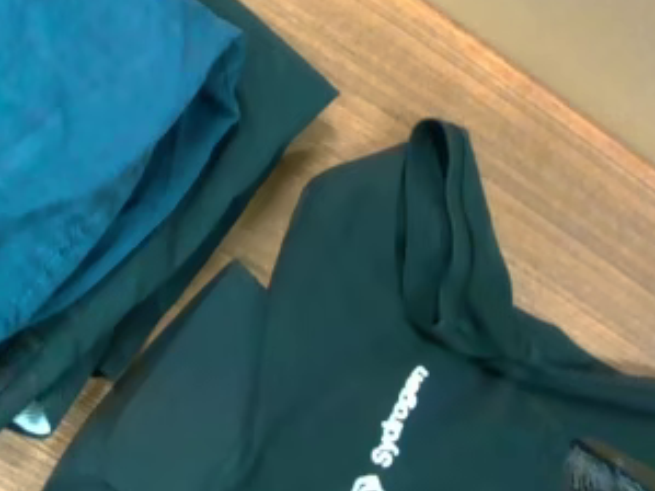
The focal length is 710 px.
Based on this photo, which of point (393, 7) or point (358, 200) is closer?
point (358, 200)

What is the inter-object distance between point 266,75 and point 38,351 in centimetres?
18.6

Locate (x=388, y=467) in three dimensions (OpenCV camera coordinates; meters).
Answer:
(0.033, 0.125, 0.414)

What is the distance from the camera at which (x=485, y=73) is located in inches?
20.38

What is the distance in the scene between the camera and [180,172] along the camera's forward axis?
12.80 inches

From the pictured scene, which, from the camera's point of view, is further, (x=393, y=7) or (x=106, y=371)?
(x=393, y=7)

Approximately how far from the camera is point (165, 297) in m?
0.364

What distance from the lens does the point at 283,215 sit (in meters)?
0.427

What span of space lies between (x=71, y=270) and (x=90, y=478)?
0.114 m

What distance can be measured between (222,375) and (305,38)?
22.6 centimetres

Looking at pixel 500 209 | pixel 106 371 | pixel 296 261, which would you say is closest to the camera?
pixel 106 371

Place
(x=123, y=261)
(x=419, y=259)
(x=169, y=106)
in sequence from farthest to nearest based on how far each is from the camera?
1. (x=419, y=259)
2. (x=123, y=261)
3. (x=169, y=106)

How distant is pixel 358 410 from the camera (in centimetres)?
41.3

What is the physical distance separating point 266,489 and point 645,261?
323mm

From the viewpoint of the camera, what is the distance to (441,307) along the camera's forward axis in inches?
17.59

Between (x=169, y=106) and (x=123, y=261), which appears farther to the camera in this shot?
(x=123, y=261)

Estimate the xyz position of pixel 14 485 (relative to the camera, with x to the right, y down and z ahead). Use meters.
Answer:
(-0.152, 0.117, 0.329)

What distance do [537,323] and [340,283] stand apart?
14.0 cm

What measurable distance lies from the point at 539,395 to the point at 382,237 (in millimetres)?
142

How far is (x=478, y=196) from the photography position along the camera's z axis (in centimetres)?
47.3

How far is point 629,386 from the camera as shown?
1.637ft

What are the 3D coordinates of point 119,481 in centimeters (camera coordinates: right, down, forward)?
(-10.1, 11.4, 33.6)

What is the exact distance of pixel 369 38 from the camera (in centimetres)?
48.3
